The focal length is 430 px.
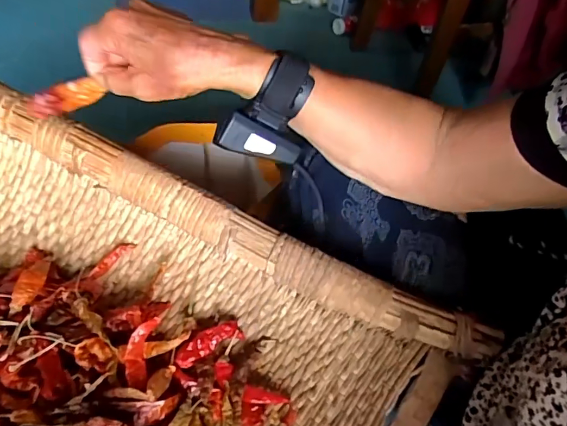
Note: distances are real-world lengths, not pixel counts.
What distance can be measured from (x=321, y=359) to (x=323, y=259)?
0.08 metres

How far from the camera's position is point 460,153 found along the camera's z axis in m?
0.32

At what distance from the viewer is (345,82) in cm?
34.7

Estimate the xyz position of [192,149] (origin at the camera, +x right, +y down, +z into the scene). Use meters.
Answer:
(-0.149, -0.104, 0.713)

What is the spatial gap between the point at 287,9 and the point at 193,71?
1.62 meters

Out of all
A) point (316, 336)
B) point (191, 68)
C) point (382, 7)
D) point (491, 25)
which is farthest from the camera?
point (382, 7)

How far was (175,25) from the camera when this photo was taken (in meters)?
0.33

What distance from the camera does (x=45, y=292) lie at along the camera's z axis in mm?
367

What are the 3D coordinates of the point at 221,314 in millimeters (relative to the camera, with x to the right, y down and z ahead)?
(-55, 90, 384)

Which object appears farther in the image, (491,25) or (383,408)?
(491,25)

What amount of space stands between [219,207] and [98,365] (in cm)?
15.7

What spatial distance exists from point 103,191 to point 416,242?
0.970 ft

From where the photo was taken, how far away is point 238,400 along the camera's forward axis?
0.33 meters

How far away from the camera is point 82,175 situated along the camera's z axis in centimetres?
41.6

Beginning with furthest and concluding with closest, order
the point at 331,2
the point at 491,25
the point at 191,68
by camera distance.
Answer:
the point at 331,2, the point at 491,25, the point at 191,68

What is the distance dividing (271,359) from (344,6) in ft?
5.37

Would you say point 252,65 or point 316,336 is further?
point 316,336

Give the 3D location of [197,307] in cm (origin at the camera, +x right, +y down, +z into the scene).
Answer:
(-7.7, 8.5, 39.0)

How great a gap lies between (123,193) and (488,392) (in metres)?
0.35

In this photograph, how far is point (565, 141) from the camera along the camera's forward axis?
0.26m

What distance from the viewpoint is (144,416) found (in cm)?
31.0

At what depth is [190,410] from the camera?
1.049ft

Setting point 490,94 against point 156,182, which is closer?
point 156,182
